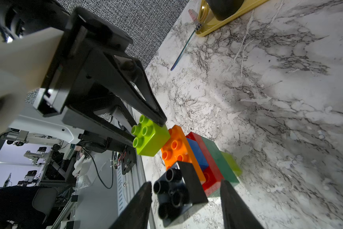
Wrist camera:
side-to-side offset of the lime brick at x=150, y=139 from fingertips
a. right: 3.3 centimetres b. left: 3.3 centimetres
b. left: 3.3 centimetres

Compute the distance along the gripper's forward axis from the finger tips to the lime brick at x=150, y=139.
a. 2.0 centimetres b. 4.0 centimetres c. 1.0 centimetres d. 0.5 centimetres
b. 4.0 centimetres

